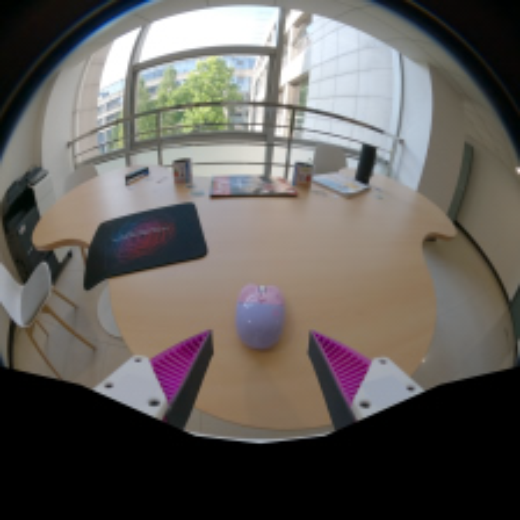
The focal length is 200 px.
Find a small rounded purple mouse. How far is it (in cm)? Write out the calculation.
Location: (261, 309)
Edge pixels: (237, 316), (284, 316)
Apparent size = 284 − 237 = 47 px
True size ≈ 6.0 cm
Distance = focal length × true size ÷ apparent size = 200 × 6.0 ÷ 47 = 25.5 cm
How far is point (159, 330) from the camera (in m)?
0.244
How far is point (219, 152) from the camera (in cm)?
179.9
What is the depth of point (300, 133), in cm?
172.4
